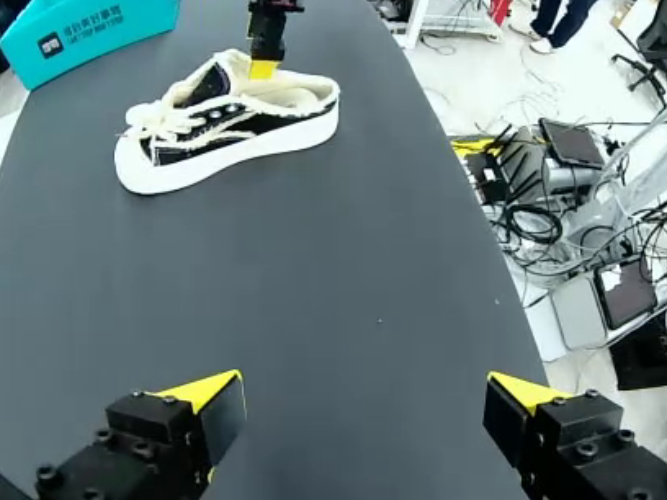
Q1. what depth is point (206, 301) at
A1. about 30.8 cm

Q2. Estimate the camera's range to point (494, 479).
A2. about 25.2 cm

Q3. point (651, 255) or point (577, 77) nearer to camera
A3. point (651, 255)

